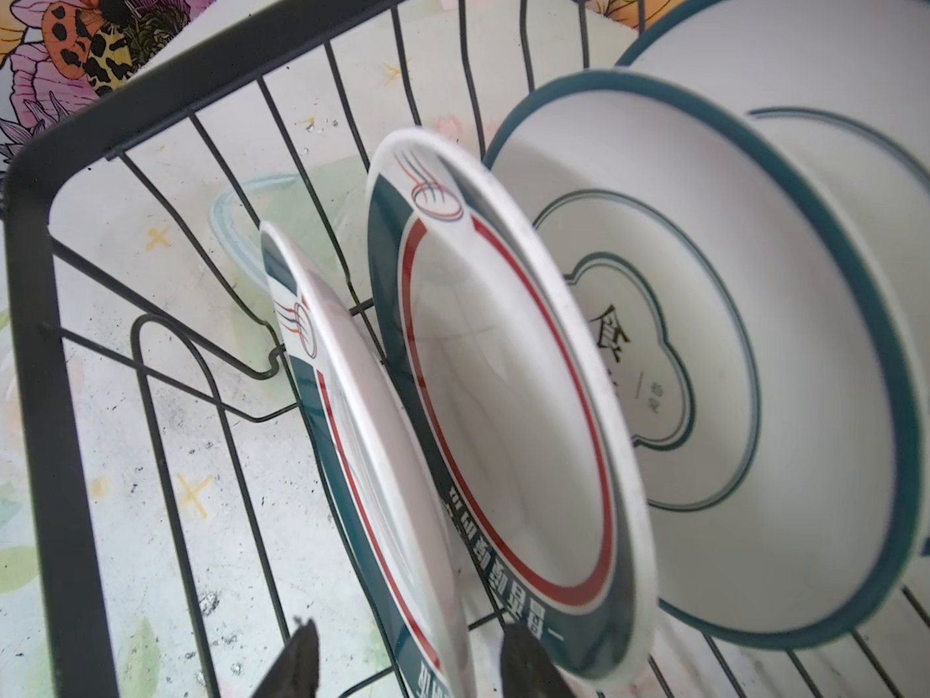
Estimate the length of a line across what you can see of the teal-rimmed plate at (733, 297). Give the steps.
Real span ≈ 13.0 cm
Edges: (627, 70), (848, 630)
Span in pixels = √((848 - 627)² + (630 - 70)²) = 602 px
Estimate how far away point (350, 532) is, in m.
0.242
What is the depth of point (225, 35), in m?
0.141
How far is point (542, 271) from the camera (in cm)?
8.7
